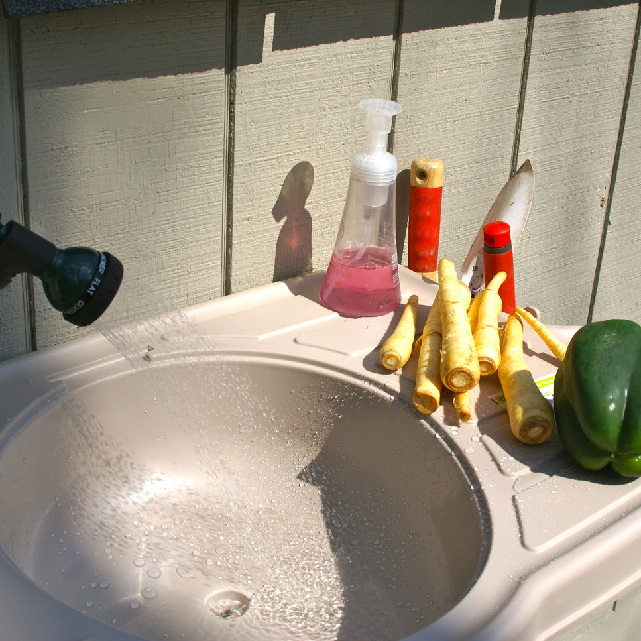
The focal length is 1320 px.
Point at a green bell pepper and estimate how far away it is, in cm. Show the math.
Location: (620, 396)
Endpoints: (601, 466), (638, 325)
Size in the image = √((638 − 601)² + (466 − 325)²) = 146 px
Physical size ≈ 10.5 cm
Distance from the camera = focal length × physical size ÷ size in the image = 1320 × 10.5 ÷ 146 = 94.9 cm
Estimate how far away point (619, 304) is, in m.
1.54
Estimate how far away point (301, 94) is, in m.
1.10
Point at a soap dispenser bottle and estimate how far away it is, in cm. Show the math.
Location: (366, 226)
Endpoints: (357, 316), (380, 98)
Size in the image = √((380 − 357)² + (316 − 98)²) = 219 px
Physical size ≈ 18.6 cm
Distance from the camera = focal length × physical size ÷ size in the image = 1320 × 18.6 ÷ 219 = 112.1 cm
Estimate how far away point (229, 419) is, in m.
1.08
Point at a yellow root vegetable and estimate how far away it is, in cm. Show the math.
Location: (456, 333)
Endpoints: (447, 258), (463, 391)
Size in the image = √((463 − 447)² + (391 − 258)²) = 134 px
Physical size ≈ 10.3 cm
Distance from the camera = focal length × physical size ÷ size in the image = 1320 × 10.3 ÷ 134 = 101.5 cm
